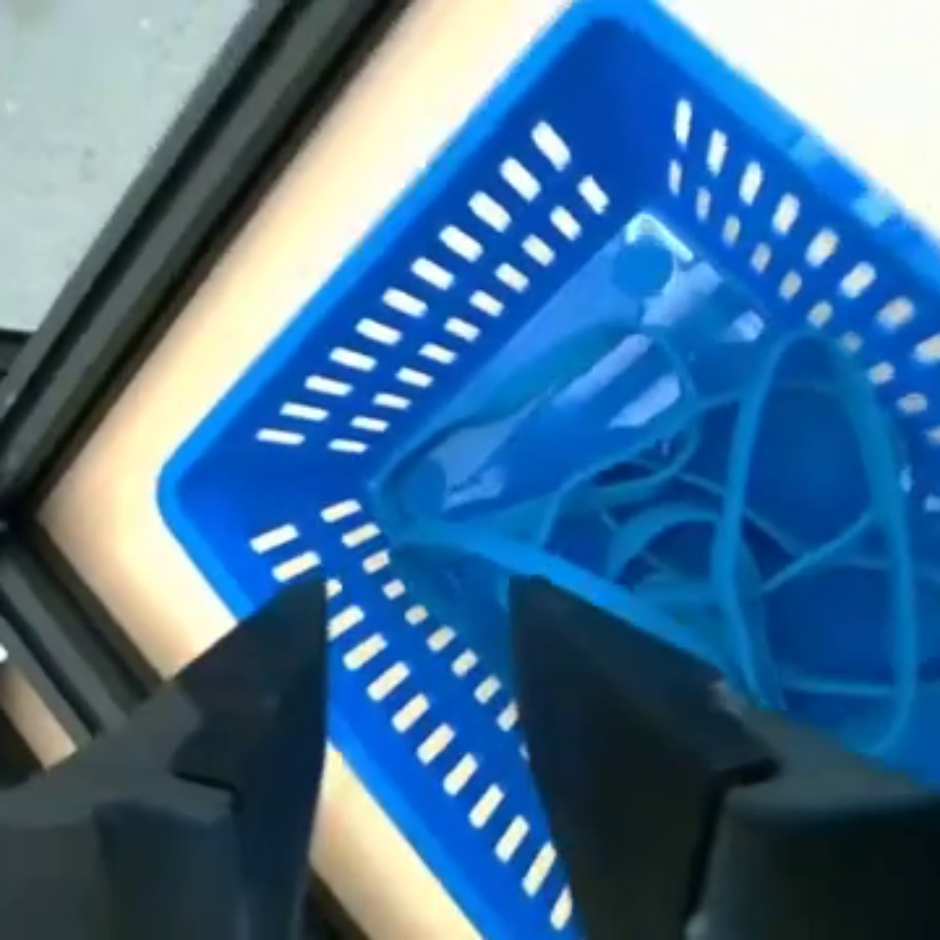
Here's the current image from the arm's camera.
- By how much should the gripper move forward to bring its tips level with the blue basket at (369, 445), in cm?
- Moving straight along its axis, the tool tip reaches the level of the blue basket at (369, 445) after 8 centimetres.
